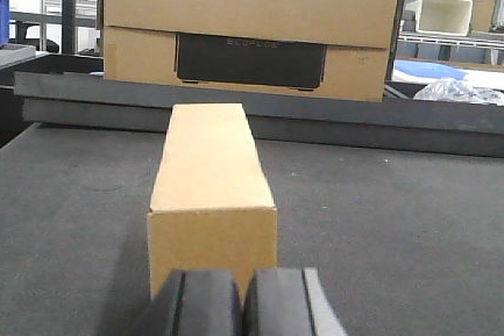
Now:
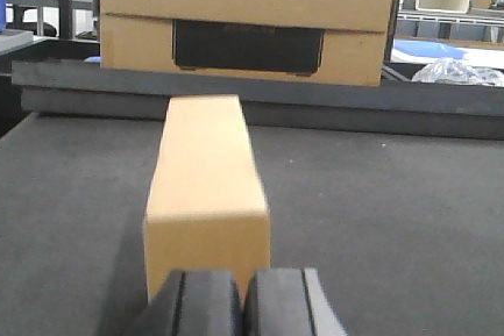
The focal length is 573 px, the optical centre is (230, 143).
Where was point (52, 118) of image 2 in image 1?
[54, 128]
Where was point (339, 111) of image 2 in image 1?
[341, 125]
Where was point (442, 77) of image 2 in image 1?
[444, 96]
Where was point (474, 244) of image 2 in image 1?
[478, 258]
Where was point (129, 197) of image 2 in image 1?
[130, 206]
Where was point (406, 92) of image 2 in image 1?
[409, 108]
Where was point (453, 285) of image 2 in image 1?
[458, 298]
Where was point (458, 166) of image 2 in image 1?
[460, 182]
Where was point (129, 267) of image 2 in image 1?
[130, 275]
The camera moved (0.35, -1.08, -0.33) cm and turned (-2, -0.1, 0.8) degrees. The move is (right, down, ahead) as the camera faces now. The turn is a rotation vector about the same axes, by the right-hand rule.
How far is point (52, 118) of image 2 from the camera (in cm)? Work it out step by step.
In image 1: (54, 128)
Lens distortion: small
Corrected for the turn = (54, 128) rotated by (2, 0.1, -0.8) degrees = (55, 110)
Disparity in y = 110 - 118 = -8 px, too small to triangulate
Depth by eye ≈ 93.8 cm
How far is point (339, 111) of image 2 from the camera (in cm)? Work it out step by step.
In image 1: (341, 125)
Lens distortion: small
Corrected for the turn = (341, 125) rotated by (2, 0.1, -0.8) degrees = (342, 103)
Disparity in y = 103 - 111 = -8 px, too small to triangulate
Depth by eye ≈ 95.7 cm
